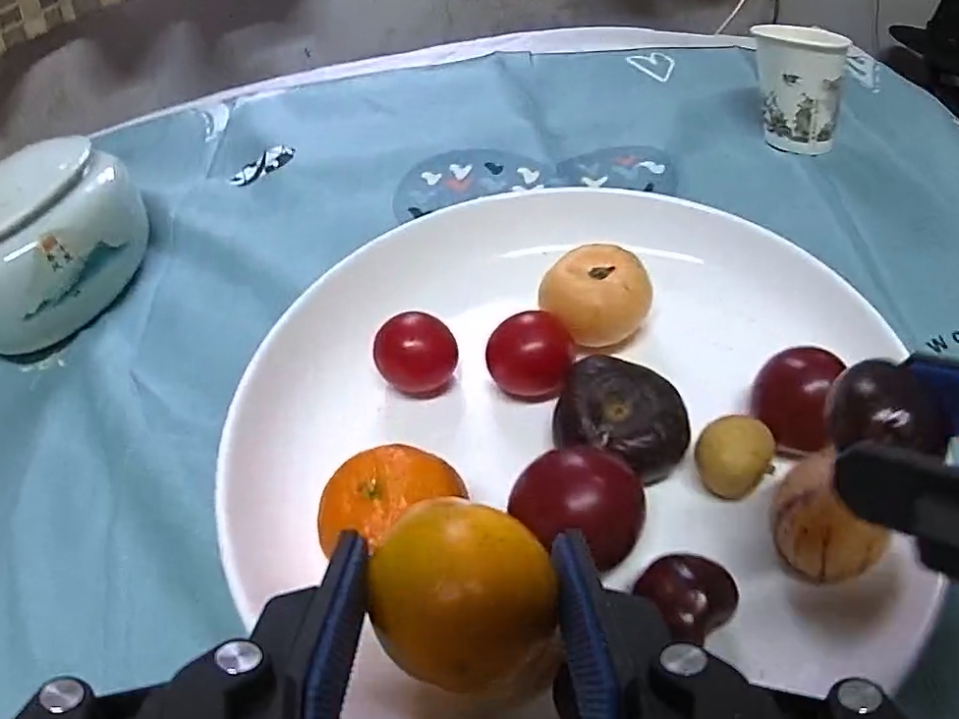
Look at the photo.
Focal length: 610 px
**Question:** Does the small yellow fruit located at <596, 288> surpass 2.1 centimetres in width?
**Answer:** Yes

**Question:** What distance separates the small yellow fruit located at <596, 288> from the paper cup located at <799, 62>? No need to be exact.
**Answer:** 0.25 metres

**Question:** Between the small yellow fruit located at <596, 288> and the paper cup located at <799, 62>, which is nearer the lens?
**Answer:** The small yellow fruit

